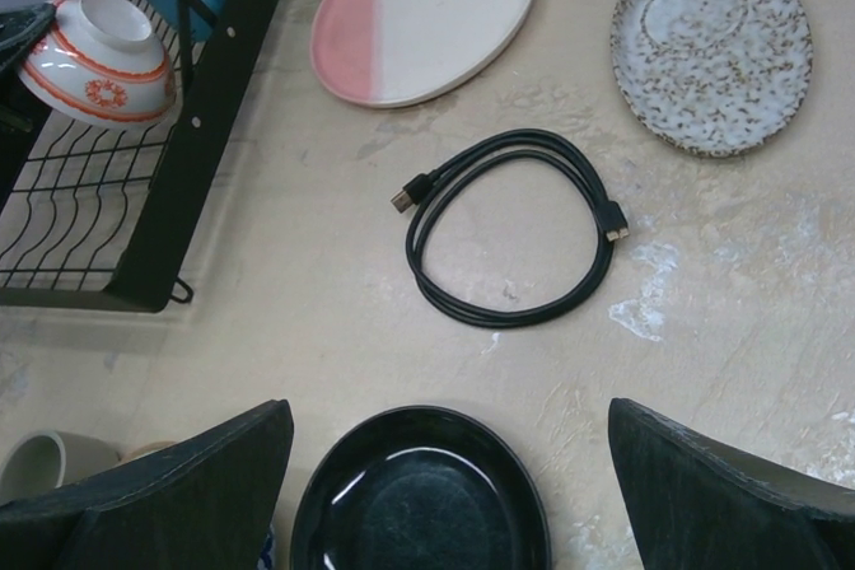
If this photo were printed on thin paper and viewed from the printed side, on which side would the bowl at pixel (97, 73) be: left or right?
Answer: left
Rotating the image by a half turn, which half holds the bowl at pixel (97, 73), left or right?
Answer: right
